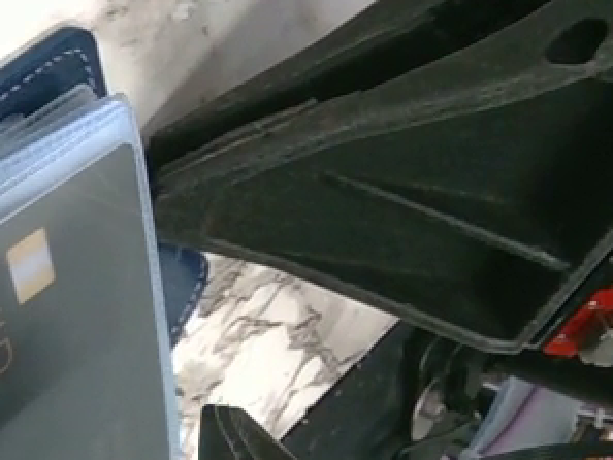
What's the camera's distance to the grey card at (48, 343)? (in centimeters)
Looks like 14.9 centimeters.
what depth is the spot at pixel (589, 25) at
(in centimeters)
Looks like 15.4 centimeters.
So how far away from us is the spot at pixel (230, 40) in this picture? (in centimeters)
The spot at pixel (230, 40) sits about 20.3 centimeters away.
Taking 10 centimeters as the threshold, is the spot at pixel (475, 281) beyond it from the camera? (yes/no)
yes
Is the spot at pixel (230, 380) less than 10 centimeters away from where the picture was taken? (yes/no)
no
